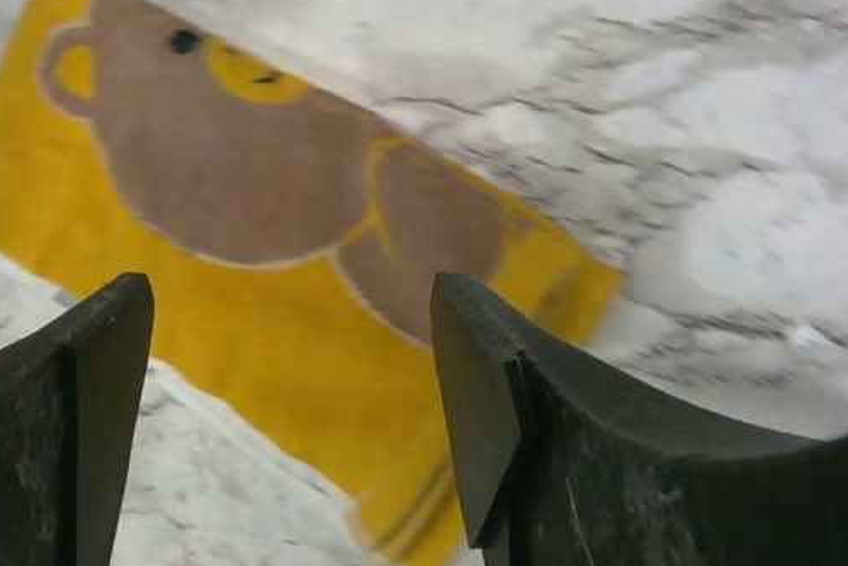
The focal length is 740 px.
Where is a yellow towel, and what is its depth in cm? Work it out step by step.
Location: (158, 158)
Opposite edges: (180, 370), (346, 103)
Size in pixels = √((346 - 180)² + (370 - 103)²) = 314 px
Actual size ≈ 11.5 cm
Distance = focal length · actual size / size in pixels = 740 · 11.5 / 314 = 27.1 cm
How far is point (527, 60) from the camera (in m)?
0.247
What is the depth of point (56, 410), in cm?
9.3
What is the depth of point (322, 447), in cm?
25.0
